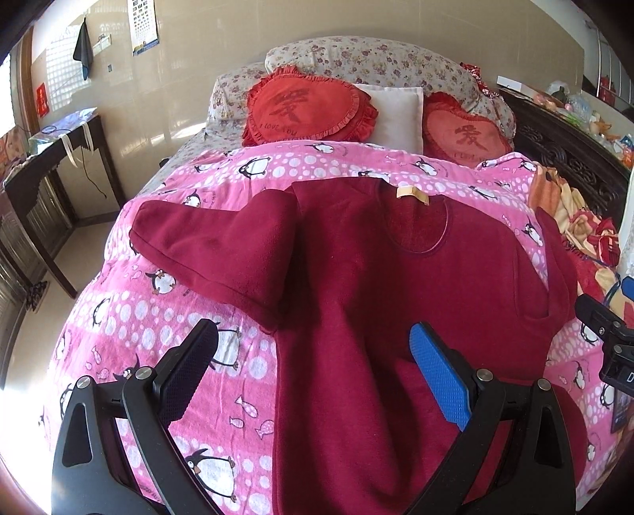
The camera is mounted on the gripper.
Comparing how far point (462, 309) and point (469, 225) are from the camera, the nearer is point (462, 309).
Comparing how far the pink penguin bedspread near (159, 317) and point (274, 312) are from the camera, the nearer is point (274, 312).
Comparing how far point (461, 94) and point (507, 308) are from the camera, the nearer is point (507, 308).
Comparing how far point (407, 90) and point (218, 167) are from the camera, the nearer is point (218, 167).
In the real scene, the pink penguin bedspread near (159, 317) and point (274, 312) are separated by 150 mm, point to point.
